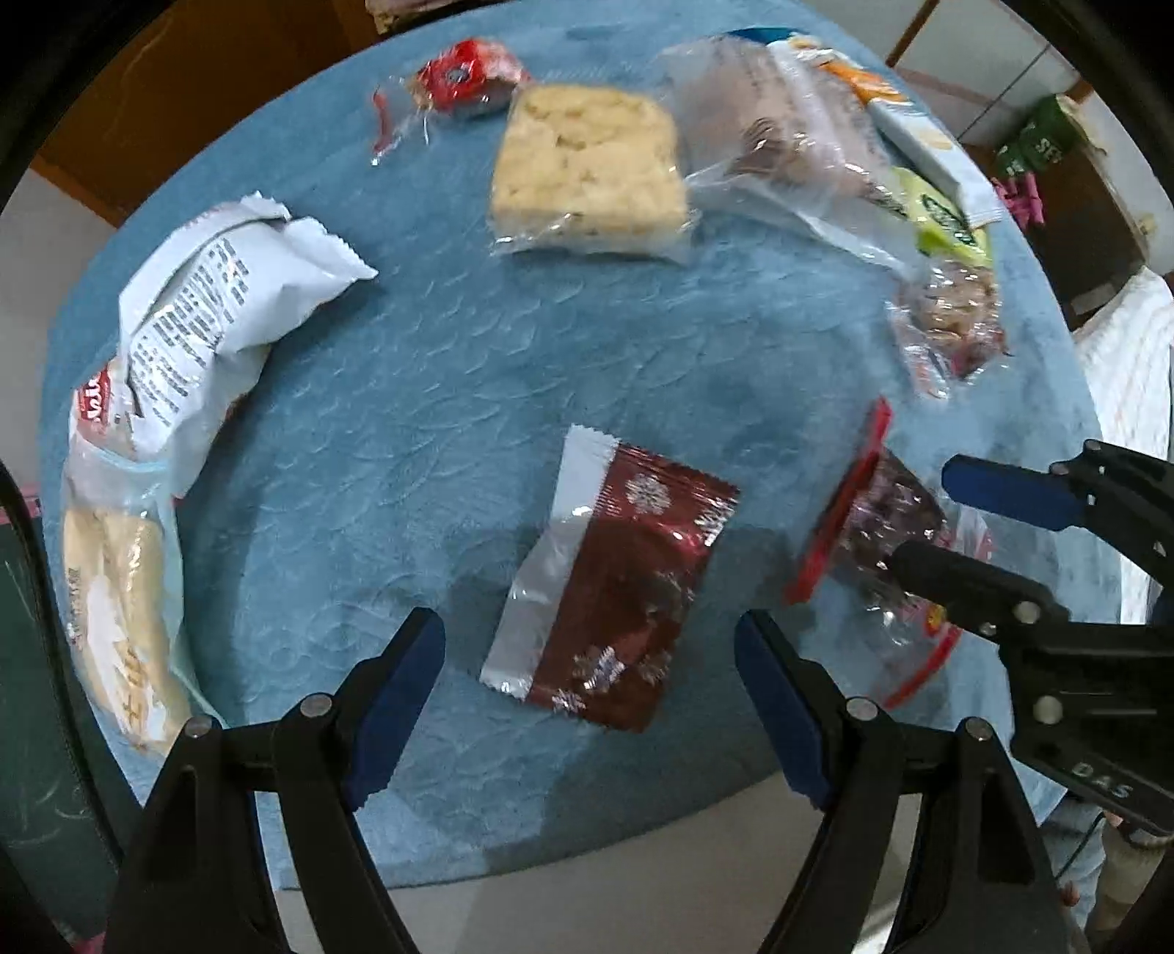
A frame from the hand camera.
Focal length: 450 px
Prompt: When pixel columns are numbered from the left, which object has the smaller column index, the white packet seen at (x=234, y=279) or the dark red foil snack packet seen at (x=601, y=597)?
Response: The white packet

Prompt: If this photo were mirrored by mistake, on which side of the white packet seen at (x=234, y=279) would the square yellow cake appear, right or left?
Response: Left

